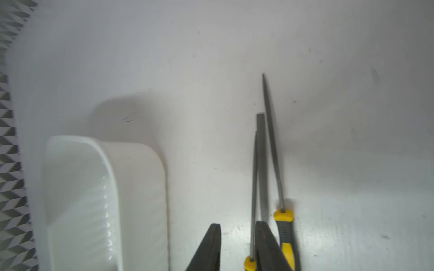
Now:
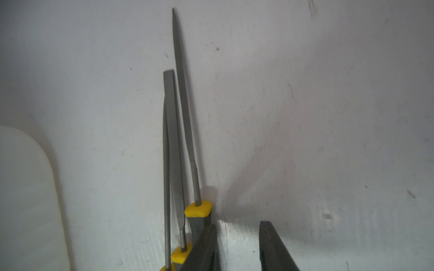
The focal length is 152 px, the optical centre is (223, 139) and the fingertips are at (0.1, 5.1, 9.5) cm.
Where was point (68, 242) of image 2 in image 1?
[168, 226]
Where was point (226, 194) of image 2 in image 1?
[304, 206]
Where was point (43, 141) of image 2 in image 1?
[161, 155]
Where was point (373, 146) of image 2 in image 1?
out of view
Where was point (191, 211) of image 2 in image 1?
[280, 216]
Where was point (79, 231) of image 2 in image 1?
[176, 219]
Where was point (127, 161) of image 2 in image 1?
[219, 173]
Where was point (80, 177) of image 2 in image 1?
[182, 181]
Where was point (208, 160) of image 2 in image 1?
[290, 178]
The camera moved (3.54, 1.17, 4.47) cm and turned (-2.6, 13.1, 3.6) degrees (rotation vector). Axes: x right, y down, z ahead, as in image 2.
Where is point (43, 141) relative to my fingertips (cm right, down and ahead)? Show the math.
In image 1: (161, 155)
Lens distortion: small
Without the rotation = (161, 155) rotated by (2.6, -13.1, -3.6) degrees = (117, 155)
Parallax in x = 117 - 43 = 74 px
Pixels from centre = 117 - 223 = -106 px
Depth = (focal length * move right - pixels from centre * move ahead) / parallax = (152 * 3.54 - (-106) * 4.47) / 74 = (538.08 - (-473.82)) / 74 = 1011.9 / 74 = 13.7 cm
Right of the camera = (x - centre x) * depth / focal length = (43 - 223) * 13.7 / 152 = -16.2 cm
Down from the camera = (y - centre y) * depth / focal length = (141 - 139) * 13.7 / 152 = 0.2 cm
From the fingertips = (right, down, depth) - fingertips = (-16.2, 0.2, 13.7) - (0.1, 5.1, 9.5) = (-16.3, -4.9, 4.2) cm
Would the fingertips close on that exact spot? no
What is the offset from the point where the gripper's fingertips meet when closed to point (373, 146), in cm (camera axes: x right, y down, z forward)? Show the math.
In image 1: out of view, so can't triangulate
Estimated depth ≈ 8.2 cm
Right of the camera = (x - centre x) * depth / focal length = (373 - 223) * 8.2 / 152 = 8.1 cm
Down from the camera = (y - centre y) * depth / focal length = (146 - 139) * 8.2 / 152 = 0.4 cm
From the fingertips = (right, down, depth) - fingertips = (8.1, 0.4, 8.2) - (0.1, 5.1, 9.5) = (8.0, -4.7, -1.3) cm
Would the fingertips close on that exact spot? no
